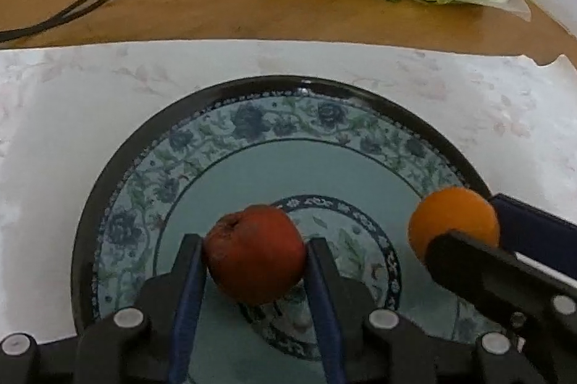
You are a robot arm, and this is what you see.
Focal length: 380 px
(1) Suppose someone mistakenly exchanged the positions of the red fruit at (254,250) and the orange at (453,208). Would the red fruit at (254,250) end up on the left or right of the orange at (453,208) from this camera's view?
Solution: right
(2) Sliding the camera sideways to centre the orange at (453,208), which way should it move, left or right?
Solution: right
